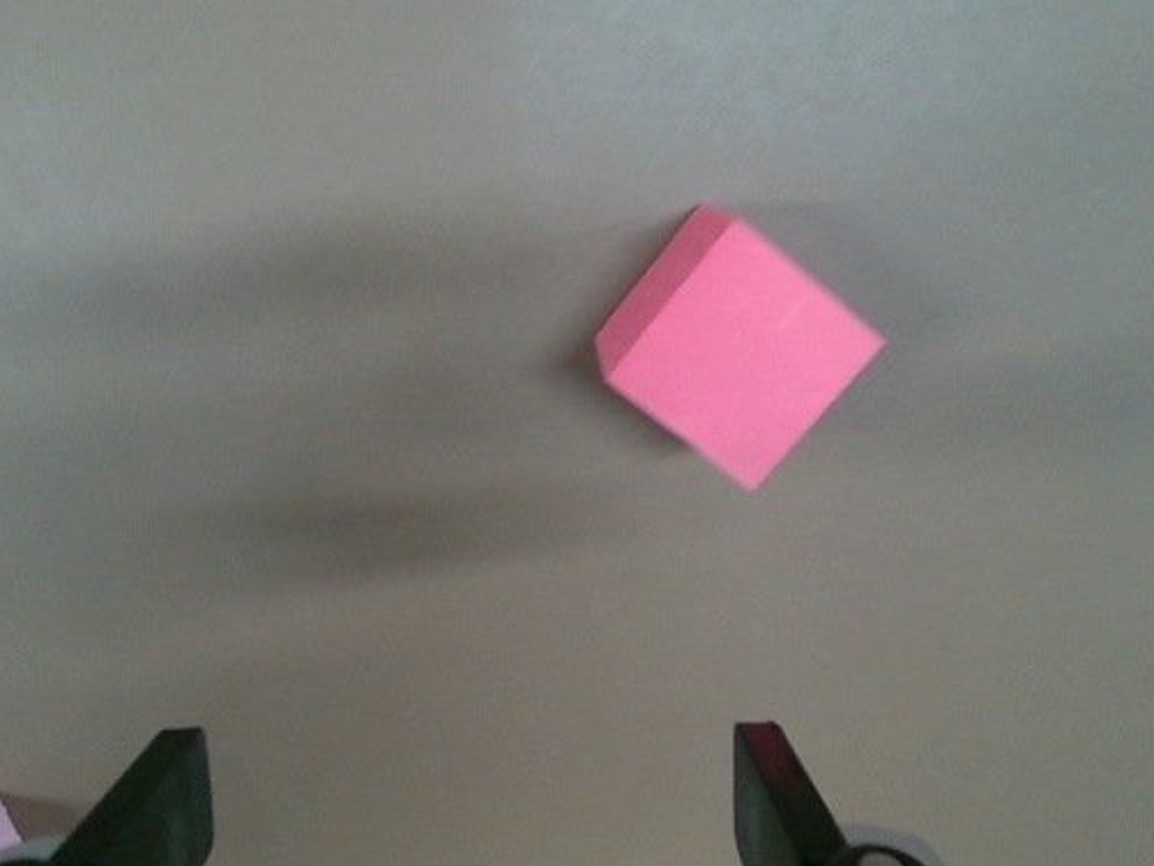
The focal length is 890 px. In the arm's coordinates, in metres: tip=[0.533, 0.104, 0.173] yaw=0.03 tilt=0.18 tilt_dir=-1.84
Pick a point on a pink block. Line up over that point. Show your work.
Pink block: pixel (729, 344)
Going straight down, the gripper lands at: (523, 438)
Gap right in the picture: about 0.063 m
Gap up in the picture: about 0.047 m
Picture right, in the arm's axes = (cos(yaw), sin(yaw)) = (cos(0.03), sin(0.03)) = (1.000, 0.030)
Picture up, in the arm's axes = (-sin(yaw), cos(yaw)) = (-0.030, 1.000)
Move = gap right * picture right + gap up * picture up = 0.063 * (1.000, 0.030) + 0.047 * (-0.030, 1.000) = (0.062, 0.049) m
New position = tip + move = (0.533, 0.104) + (0.062, 0.049) = (0.595, 0.153) m
Length of the move = sqrt(0.062^2 + 0.049^2) = 0.079 m
Lined up before moving (within 0.02 m)? 0.079 >= 0.02, so no
